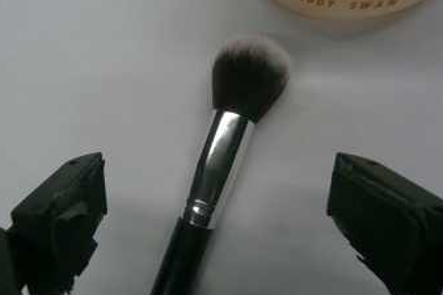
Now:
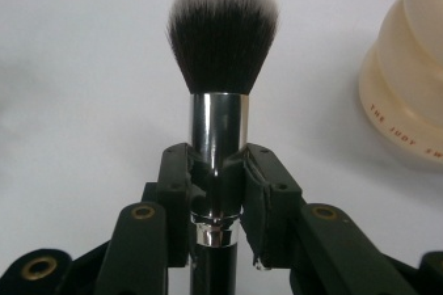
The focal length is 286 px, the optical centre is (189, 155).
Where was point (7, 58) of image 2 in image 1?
out of view
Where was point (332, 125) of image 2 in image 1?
[236, 25]
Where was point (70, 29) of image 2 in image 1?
out of view
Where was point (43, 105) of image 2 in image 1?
out of view
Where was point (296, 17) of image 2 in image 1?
out of view
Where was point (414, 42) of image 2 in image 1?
out of view
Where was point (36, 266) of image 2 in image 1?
on the gripper
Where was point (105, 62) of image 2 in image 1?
out of view
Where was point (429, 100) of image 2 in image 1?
out of view
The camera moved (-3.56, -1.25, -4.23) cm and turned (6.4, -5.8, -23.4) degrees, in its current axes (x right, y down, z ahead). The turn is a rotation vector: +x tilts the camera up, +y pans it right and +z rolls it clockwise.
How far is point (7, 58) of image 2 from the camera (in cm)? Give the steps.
Match in image 1: out of view, so can't triangulate
Depth by eye ~ 29.7 cm
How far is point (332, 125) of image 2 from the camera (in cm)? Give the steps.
Match in image 1: (236, 25)
Lens distortion: small
Corrected for the turn = (236, 25) rotated by (-6.4, 5.8, 23.4) degrees = (305, 92)
Disparity in y = 92 - 125 = -33 px
Pixels from centre = 92 - 155 = -63 px
Depth = (focal length * move down - pixels from centre * move ahead) / disparity = (286 * (-1.25) - (-63) * (-4.23)) / (-33) = (-357.5 - 266.49) / (-33) = -623.99 / (-33) = 18.9 cm
